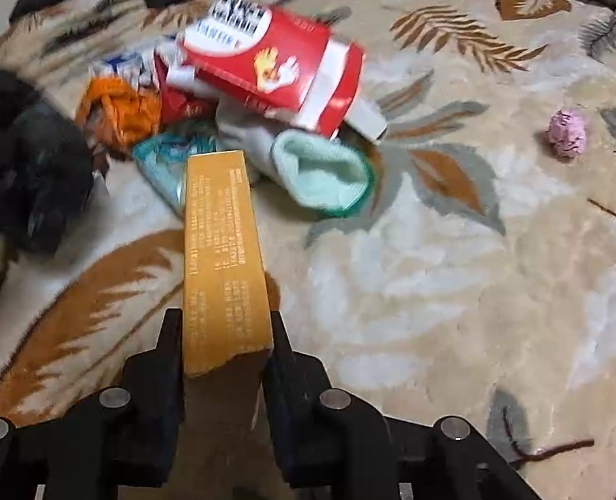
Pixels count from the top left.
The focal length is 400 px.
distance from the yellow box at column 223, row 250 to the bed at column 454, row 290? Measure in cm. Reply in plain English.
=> From the yellow box at column 223, row 250 to the bed at column 454, row 290 it is 10.4 centimeters.
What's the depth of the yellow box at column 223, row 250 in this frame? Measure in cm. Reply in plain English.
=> The estimated depth of the yellow box at column 223, row 250 from the camera is 12.7 centimeters.
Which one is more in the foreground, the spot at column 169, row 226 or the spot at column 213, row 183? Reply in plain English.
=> Checking the spot at column 169, row 226 against the spot at column 213, row 183, the one with less depth is the spot at column 213, row 183.
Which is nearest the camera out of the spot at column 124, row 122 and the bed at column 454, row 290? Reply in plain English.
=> In the comparison between the spot at column 124, row 122 and the bed at column 454, row 290, the closer to the camera is the bed at column 454, row 290.
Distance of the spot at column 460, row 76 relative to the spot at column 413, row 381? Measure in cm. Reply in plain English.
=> Taking depth into account, the spot at column 413, row 381 and the spot at column 460, row 76 are 22.8 centimeters apart.
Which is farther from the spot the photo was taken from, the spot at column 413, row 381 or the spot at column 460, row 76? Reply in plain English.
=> Comparing how far the spot at column 413, row 381 and the spot at column 460, row 76 are from the camera, the farther is the spot at column 460, row 76.
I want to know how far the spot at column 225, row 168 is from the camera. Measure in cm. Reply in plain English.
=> The estimated depth of the spot at column 225, row 168 from the camera is 15.5 centimeters.
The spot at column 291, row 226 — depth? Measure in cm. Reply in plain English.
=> Seen from the camera, the spot at column 291, row 226 lies at a depth of 20.5 centimeters.
